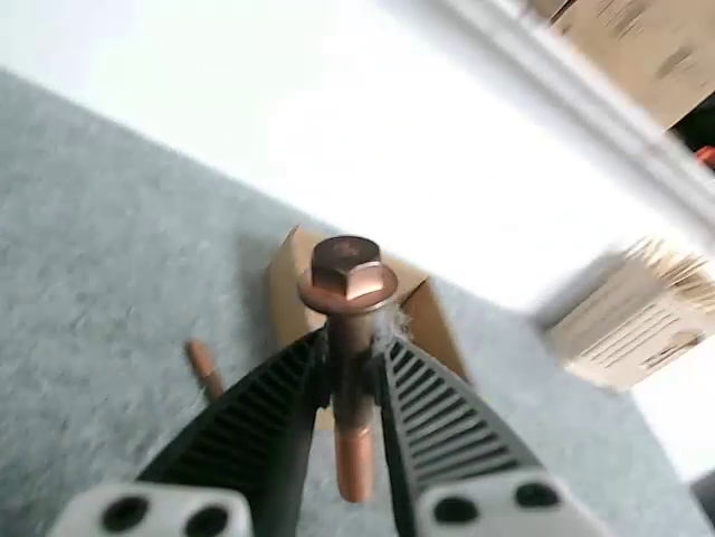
**Is the copper-coloured bolt at (348, 281) nearer to the camera than the spot at pixel (411, 311), or the other way round?**
the copper-coloured bolt at (348, 281)

**Looking at this photo, what's the depth of the spot at pixel (568, 307)? No need to be exact.**
around 0.72 meters

**what is distance between the copper-coloured bolt at (348, 281) and the spot at pixel (398, 272)
No need to be exact.**
around 0.37 meters

**which is nearer, the spot at pixel (251, 77) or the spot at pixel (619, 516)**
the spot at pixel (251, 77)

**Given the spot at pixel (590, 212) and the spot at pixel (601, 392), return the one closer to the camera.**
the spot at pixel (590, 212)

**Measure the spot at pixel (251, 77) to the spot at pixel (619, 516), straight line. No need to be exact.**
around 0.55 meters

